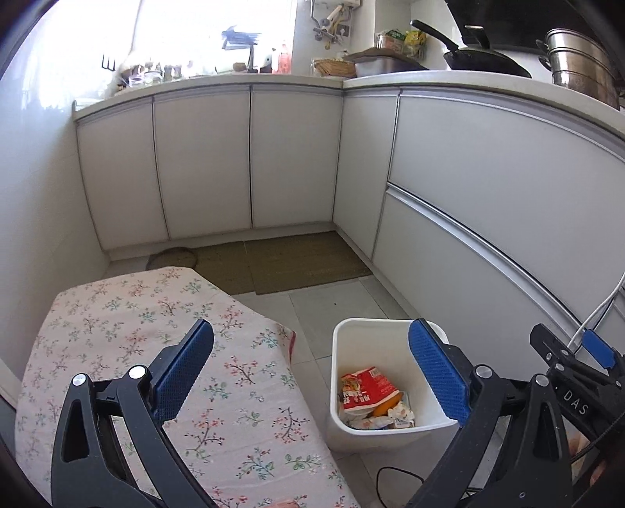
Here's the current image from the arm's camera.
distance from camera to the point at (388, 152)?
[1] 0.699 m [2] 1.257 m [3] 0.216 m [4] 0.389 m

1

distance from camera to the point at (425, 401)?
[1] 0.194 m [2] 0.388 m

2

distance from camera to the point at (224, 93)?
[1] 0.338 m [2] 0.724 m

2

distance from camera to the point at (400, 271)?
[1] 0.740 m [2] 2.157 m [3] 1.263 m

1

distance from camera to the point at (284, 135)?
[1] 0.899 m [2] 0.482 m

1

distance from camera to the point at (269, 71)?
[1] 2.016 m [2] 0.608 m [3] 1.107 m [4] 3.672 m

3

